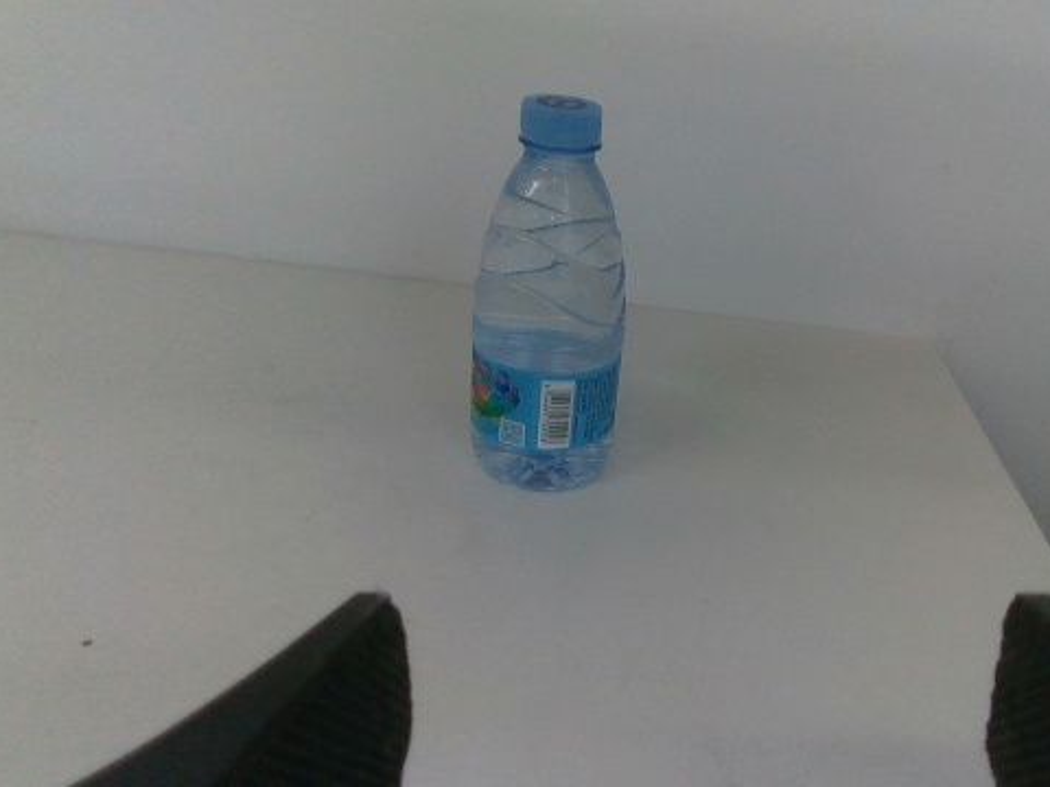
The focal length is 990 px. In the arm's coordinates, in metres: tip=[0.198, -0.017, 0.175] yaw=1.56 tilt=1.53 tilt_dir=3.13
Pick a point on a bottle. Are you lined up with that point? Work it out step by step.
Bottle: at (552, 302)
Going straight down, the gripper lands: below the image
Offset right in the image ≈ -0.045 m
Offset up in the image ≈ 0.303 m
Image right, in the arm's axes = (cos(yaw), sin(yaw)) = (cos(1.56), sin(1.56)) = (0.011, 1.000)
Image up, in the arm's axes = (-sin(yaw), cos(yaw)) = (-1.000, 0.011)
Move = offset right · image right + offset up · image up = -0.045 · (0.011, 1.000) + 0.303 · (-1.000, 0.011) = (-0.303, -0.042) m
Target = tip + move = (0.198, -0.017) + (-0.303, -0.042) = (-0.105, -0.059) m
Distance to move = √((-0.303)² + (-0.042)²) = 0.306 m
Lined up (within 0.02 m)? 0.306 ≥ 0.02, so no
